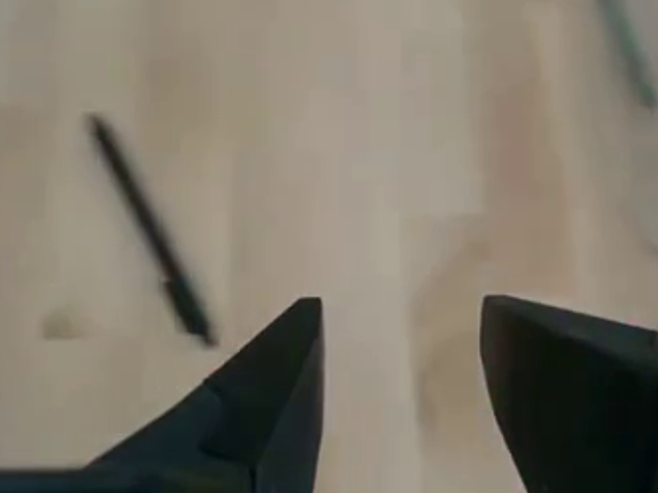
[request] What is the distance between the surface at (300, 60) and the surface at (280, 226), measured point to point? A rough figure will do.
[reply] approx. 0.10 m
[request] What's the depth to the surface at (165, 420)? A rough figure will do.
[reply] approx. 0.07 m
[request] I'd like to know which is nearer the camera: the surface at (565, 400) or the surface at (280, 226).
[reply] the surface at (565, 400)
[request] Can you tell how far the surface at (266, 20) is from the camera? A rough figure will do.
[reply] approx. 0.38 m
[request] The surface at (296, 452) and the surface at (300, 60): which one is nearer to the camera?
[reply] the surface at (296, 452)
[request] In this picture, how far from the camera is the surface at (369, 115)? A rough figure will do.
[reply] approx. 0.37 m
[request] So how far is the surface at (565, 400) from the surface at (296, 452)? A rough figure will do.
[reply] approx. 0.03 m
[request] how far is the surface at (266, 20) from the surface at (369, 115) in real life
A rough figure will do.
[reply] approx. 0.09 m
